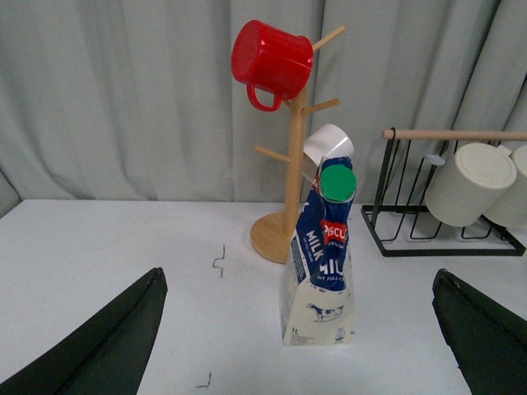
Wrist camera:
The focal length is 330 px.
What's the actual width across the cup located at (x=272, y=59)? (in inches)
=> about 3.5 in
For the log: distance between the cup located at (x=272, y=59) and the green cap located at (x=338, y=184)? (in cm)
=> about 17.0 cm
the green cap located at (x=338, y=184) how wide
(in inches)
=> about 1.1 in
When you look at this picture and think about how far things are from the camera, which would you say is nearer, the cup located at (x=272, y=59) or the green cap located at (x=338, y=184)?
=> the green cap
